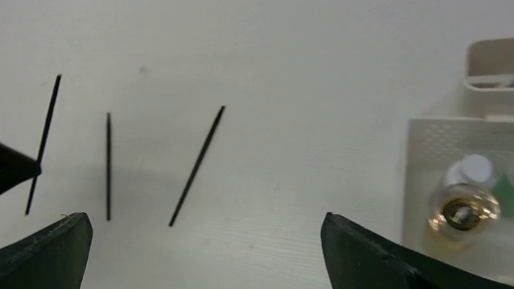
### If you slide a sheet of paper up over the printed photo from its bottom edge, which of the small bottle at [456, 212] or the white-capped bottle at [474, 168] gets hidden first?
the small bottle

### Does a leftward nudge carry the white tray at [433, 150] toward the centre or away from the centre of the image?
toward the centre

